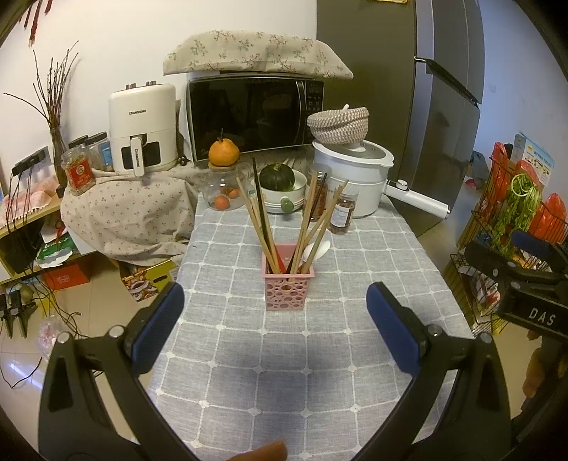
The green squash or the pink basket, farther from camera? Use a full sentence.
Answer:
Comparing the green squash with the pink basket, the object at greater depth is the green squash.
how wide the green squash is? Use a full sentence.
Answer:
For the green squash, the width is 0.10 meters.
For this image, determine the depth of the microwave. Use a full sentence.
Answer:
In this image, the depth of the microwave is roughly 0.60 meters.
